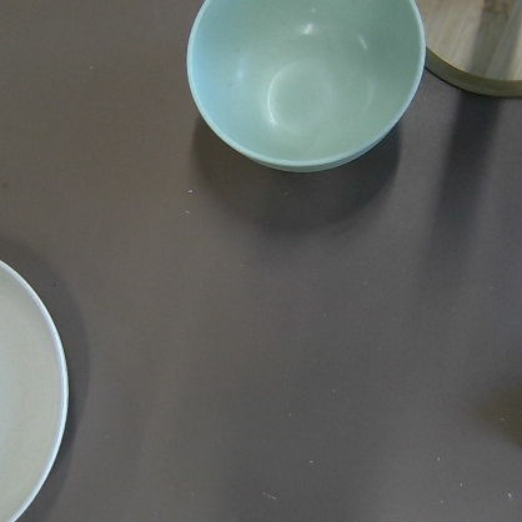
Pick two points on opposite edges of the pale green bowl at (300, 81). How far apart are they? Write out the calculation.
Real span ≈ 12.9 cm
Opposite edges: (190, 85), (417, 85)
Span in the image = 417 - 190 = 227 px
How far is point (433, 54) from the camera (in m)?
0.37
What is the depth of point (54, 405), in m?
0.37
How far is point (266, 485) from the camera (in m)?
0.35
